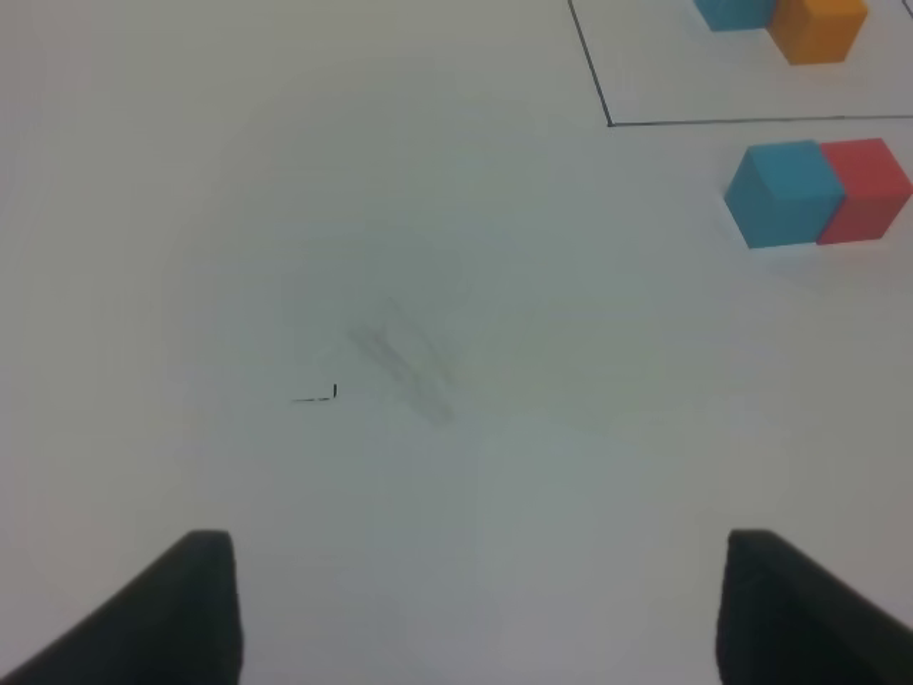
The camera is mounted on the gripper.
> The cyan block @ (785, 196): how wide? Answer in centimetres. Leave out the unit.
5.7
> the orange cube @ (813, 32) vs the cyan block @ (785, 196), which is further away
orange cube
